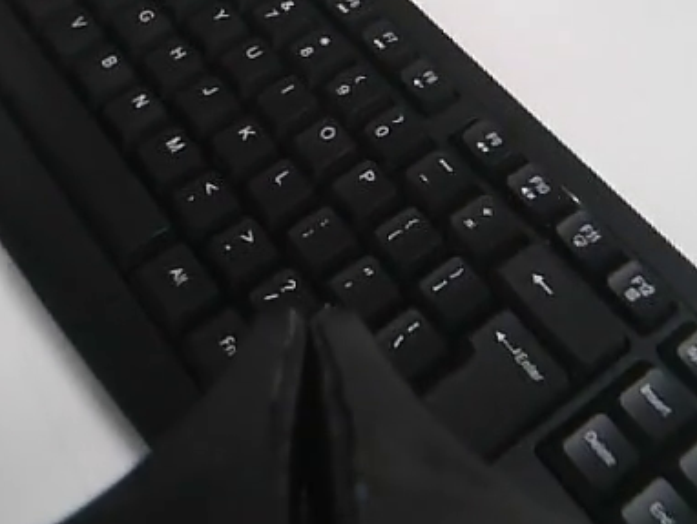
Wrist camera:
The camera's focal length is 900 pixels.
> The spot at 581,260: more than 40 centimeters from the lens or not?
no
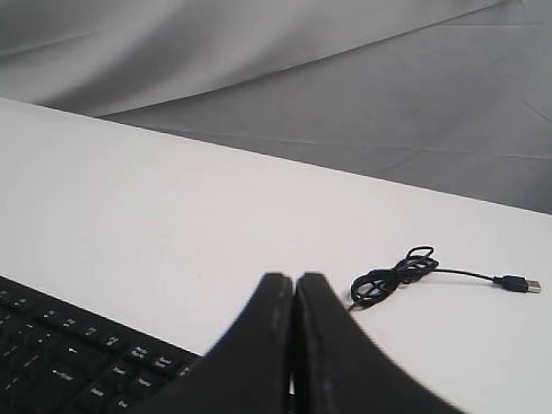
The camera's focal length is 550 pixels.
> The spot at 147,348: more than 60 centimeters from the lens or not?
no
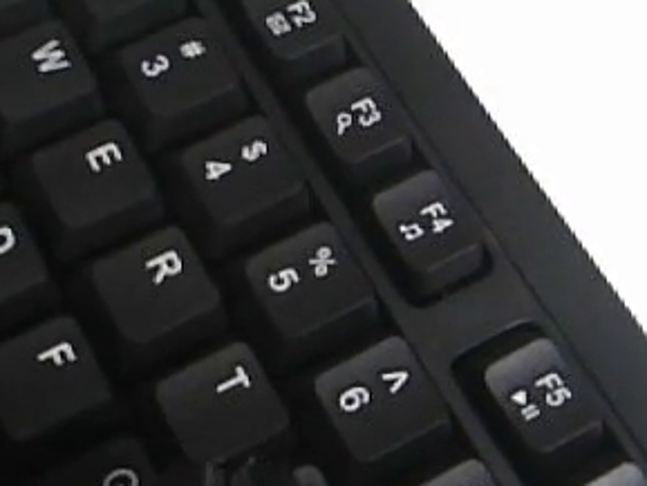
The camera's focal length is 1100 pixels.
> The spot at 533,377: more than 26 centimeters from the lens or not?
no
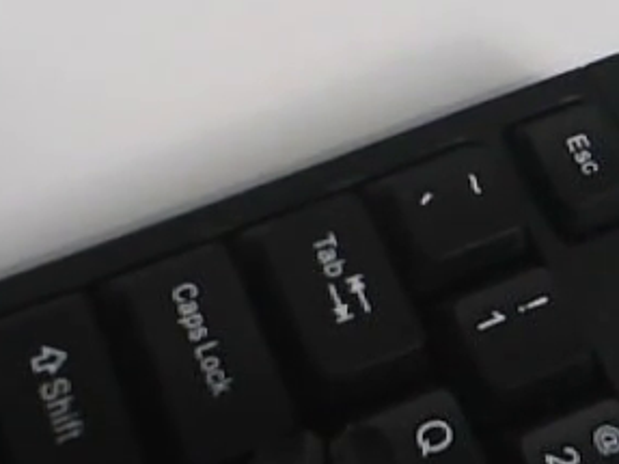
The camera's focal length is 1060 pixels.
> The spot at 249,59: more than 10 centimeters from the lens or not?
yes
